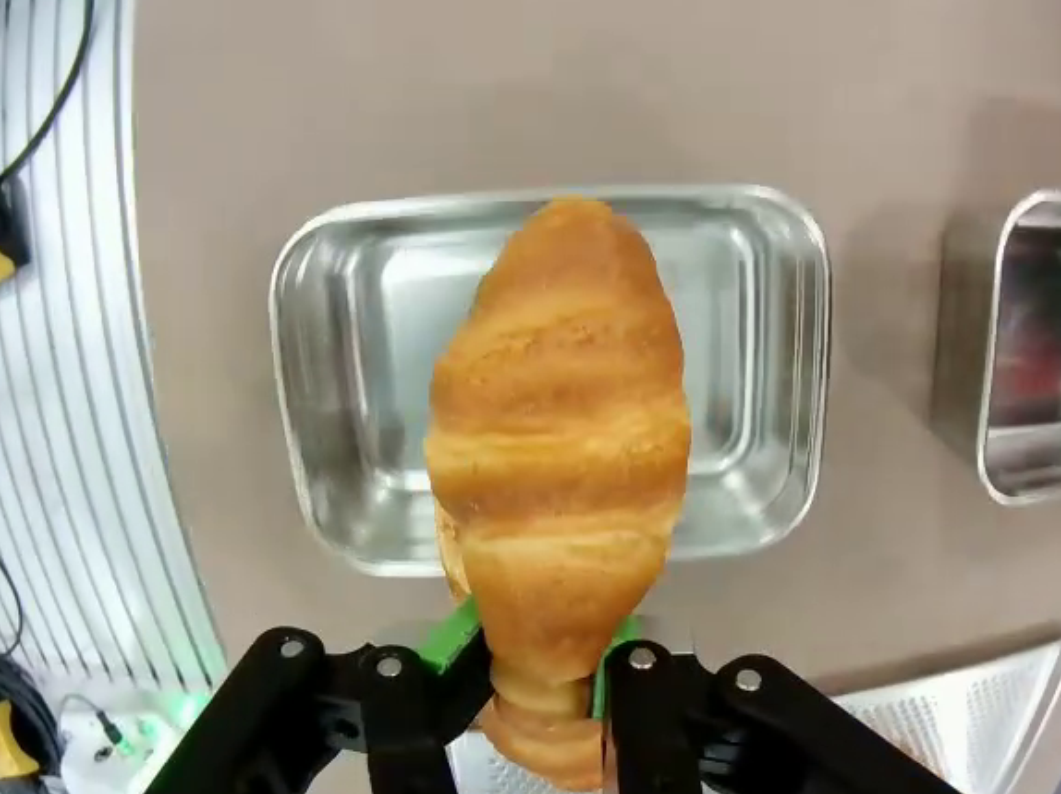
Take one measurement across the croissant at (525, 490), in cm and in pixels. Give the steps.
Physical span: about 4.4 cm
Edges: (432, 483), (682, 503)
Span in the image = sqrt((682 - 432)^2 + (503 - 483)^2) = 251 px
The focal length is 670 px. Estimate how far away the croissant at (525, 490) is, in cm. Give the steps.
Distance from the camera = focal length * physical span / span in the image = 670 * 4.4 / 251 = 11.7 cm
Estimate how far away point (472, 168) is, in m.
0.249
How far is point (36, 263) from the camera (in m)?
0.385
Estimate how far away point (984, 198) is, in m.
0.253
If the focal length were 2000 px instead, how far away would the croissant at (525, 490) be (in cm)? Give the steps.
Distance from the camera = focal length * physical span / span in the image = 2000 * 4.4 / 251 = 35.1 cm
